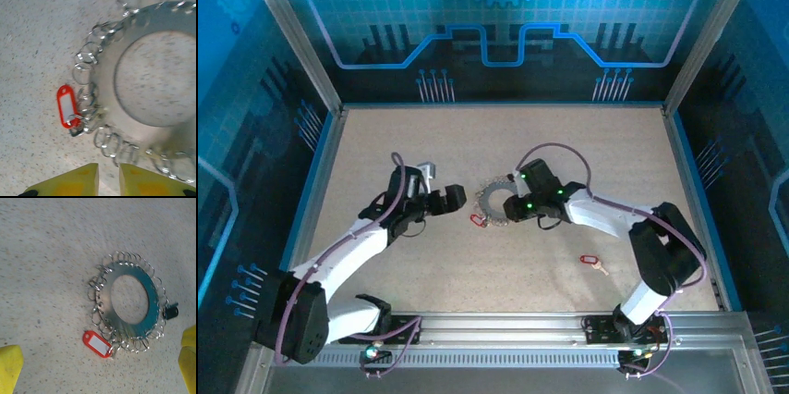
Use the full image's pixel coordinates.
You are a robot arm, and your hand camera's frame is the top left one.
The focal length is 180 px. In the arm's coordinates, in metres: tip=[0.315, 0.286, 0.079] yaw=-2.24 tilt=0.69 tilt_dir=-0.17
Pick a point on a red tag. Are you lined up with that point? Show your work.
Red tag: pixel (66, 106)
Going straight down, the gripper lands at: (136, 154)
Gap right in the image ≈ -0.073 m
Gap up in the image ≈ 0.048 m
Image right, in the arm's axes = (cos(yaw), sin(yaw)) = (cos(-2.24), sin(-2.24)) = (-0.620, -0.784)
Image up, in the arm's axes = (-sin(yaw), cos(yaw)) = (0.784, -0.620)
Move = gap right · image right + gap up · image up = -0.073 · (-0.620, -0.784) + 0.048 · (0.784, -0.620) = (0.083, 0.027) m
Target = tip + move = (0.315, 0.286) + (0.083, 0.027) = (0.398, 0.313) m
Distance to move = √(0.083² + 0.027²) = 0.087 m
Lined up (within 0.02 m)? 0.087 ≥ 0.02, so no
